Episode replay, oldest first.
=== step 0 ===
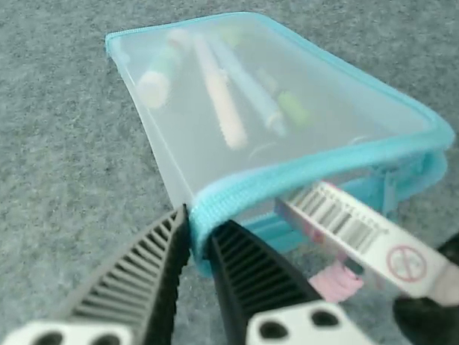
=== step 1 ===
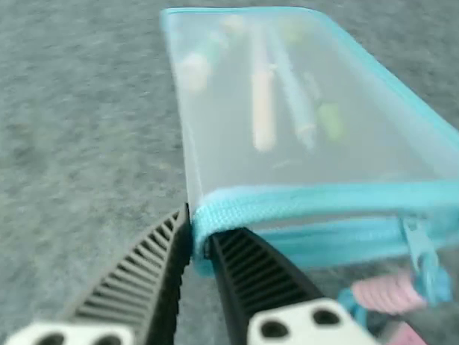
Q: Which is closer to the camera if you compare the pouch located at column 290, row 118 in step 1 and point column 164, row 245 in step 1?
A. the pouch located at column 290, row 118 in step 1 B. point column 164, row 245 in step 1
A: B.
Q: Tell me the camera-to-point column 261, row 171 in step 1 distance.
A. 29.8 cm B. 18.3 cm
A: B.
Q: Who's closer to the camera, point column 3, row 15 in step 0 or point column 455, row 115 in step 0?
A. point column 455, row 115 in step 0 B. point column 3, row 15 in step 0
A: A.
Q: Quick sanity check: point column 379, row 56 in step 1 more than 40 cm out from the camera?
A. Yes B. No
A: B.
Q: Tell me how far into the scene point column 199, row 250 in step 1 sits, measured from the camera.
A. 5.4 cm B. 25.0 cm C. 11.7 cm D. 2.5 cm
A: C.
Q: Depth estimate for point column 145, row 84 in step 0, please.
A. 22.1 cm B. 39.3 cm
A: A.
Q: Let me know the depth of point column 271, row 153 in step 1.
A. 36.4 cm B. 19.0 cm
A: B.
